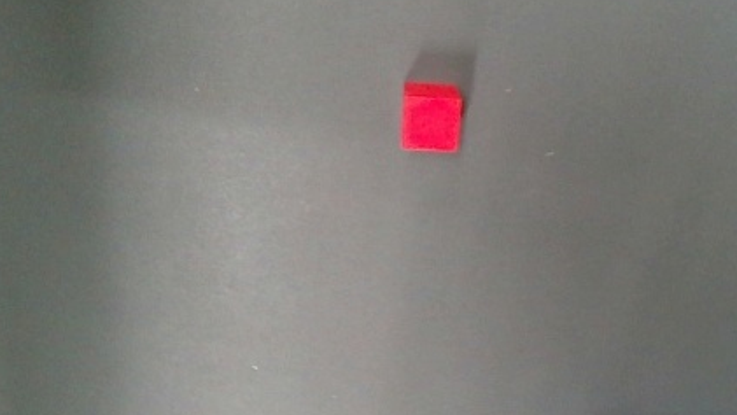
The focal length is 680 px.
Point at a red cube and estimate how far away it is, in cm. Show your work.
Pixel: (429, 105)
Edges: (431, 83), (431, 151)
Size in the image = 151 − 83 = 68 px
Actual size ≈ 4.4 cm
Distance = focal length × actual size ÷ size in the image = 680 × 4.4 ÷ 68 = 44.0 cm
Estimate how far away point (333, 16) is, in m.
0.424
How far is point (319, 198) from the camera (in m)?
0.483
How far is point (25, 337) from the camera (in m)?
0.525
